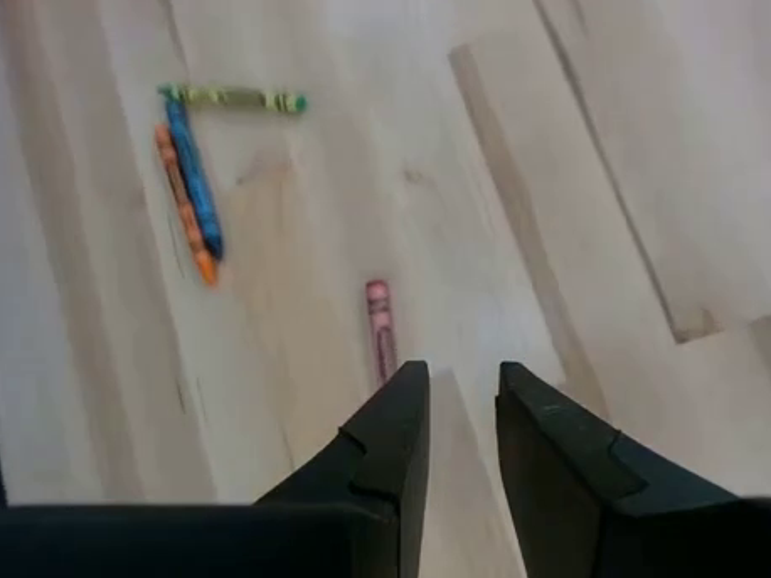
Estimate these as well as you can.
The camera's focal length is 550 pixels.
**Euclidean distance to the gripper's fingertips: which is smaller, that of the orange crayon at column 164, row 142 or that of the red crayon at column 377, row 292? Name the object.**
the red crayon

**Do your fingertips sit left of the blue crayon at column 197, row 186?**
no

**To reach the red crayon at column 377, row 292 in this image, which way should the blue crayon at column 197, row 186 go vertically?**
down

